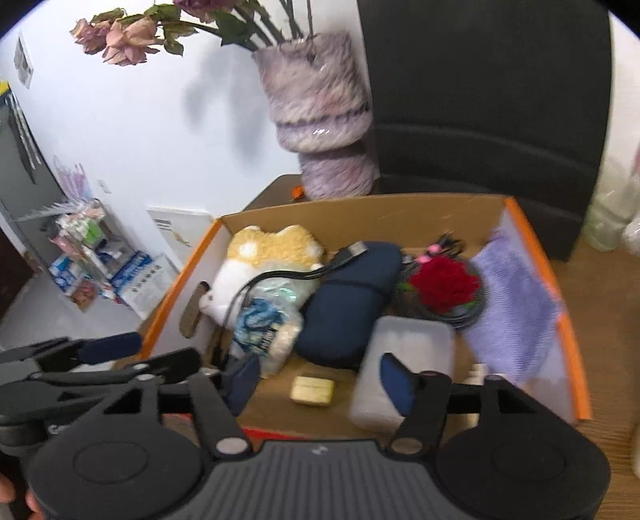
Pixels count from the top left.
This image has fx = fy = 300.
Looking through the camera, the navy pouch at (348,312) is about 9.6in away.
The actual distance between the plush sheep at (256,260) and the purple vase at (320,112) is close to 7.2in.
The estimated distance from the small yellow block at (312,390) to the navy pouch at (348,312) is 2.7in.
Between the purple cloth at (511,308) and the purple vase at (320,112), the one lying at greater depth is the purple vase.
distance from the surface at (327,112) to the surface at (92,179) is roughly 57.7in
